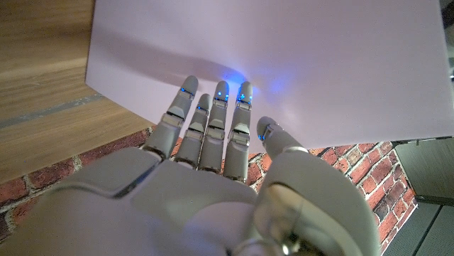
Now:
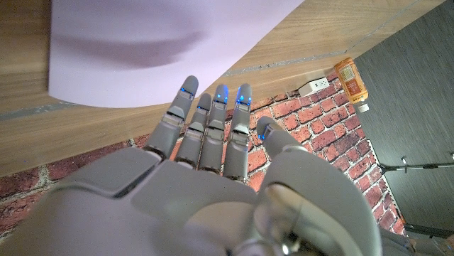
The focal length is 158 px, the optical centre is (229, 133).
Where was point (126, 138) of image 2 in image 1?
[145, 127]
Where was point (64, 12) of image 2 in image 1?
[106, 9]
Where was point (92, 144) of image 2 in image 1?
[117, 133]
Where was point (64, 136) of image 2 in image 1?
[95, 127]
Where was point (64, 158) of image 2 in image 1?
[93, 148]
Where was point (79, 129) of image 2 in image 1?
[107, 120]
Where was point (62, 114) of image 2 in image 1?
[95, 106]
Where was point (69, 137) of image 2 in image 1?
[98, 128]
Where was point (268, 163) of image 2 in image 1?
hidden
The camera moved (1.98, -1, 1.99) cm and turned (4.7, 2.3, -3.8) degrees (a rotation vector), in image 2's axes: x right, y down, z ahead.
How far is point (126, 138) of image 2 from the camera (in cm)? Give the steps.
Same point in image 1: (145, 127)
Lens distortion: small
Corrected for the turn = (145, 127) rotated by (-4.7, -2.3, 3.8) degrees = (137, 134)
Disparity in x = 137 - 126 = 11 px
Pixels from centre = 137 - 229 = -92 px
Depth = (focal length * move right - pixels from centre * move ahead) / disparity = (158 * 1.98 - (-92) * 1.99) / 11 = (312.84 - (-183.08)) / 11 = 495.92 / 11 = 45.1 cm
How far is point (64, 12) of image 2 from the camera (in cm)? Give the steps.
Same point in image 1: (106, 9)
Lens distortion: small, but non-square pixels can throw off triangulation
Estimated depth ~ 12.1 cm
